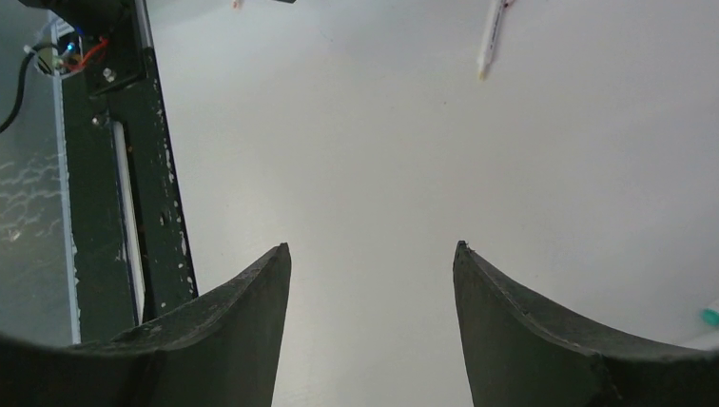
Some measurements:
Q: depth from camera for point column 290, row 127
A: 414 mm
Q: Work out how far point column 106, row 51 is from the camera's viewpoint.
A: 490 mm
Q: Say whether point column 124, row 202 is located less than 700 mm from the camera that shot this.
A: Yep
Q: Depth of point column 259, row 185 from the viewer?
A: 403 mm
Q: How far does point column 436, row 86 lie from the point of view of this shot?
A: 391 mm
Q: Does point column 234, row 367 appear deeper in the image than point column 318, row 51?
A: Nope
